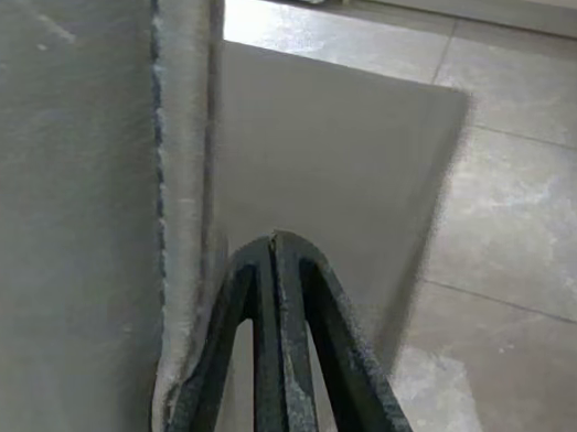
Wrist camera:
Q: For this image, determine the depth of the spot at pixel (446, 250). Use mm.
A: 1317mm
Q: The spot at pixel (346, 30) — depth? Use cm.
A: 209.7cm
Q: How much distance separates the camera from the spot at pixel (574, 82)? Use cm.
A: 195.0cm
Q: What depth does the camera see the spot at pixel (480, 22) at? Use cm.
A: 224.6cm
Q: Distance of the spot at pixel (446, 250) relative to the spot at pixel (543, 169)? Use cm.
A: 40.0cm
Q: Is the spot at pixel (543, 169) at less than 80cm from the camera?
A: no
